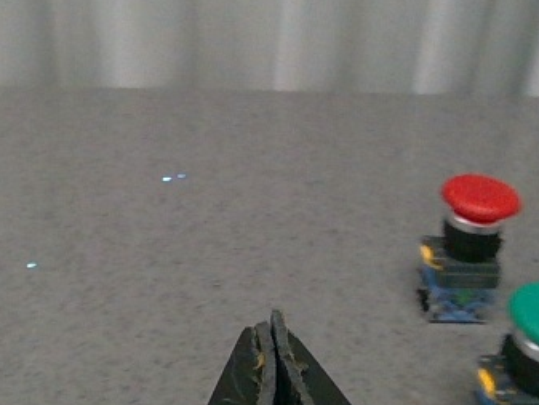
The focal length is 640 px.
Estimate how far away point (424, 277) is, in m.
0.354
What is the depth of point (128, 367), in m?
0.319
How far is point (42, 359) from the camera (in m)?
0.324
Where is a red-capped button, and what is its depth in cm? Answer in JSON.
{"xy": [480, 199], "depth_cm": 31.8}
